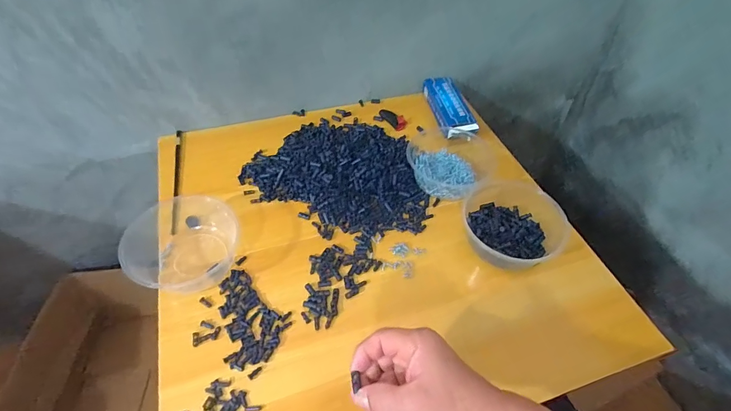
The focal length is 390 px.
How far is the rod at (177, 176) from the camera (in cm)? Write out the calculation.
Endpoints: (180, 130), (175, 234)
Physical span ≈ 17.0 cm
Span in the image = √((180 - 175)² + (234 - 130)²) = 104 px
Depth = focal length × physical span / span in the image = 390 × 17.0 / 104 = 63.8 cm
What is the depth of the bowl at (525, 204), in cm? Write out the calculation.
Endpoints: (463, 224), (570, 224)
Physical span ≈ 15.3 cm
Span in the image = 570 - 463 = 107 px
Depth = focal length × physical span / span in the image = 390 × 15.3 / 107 = 55.8 cm
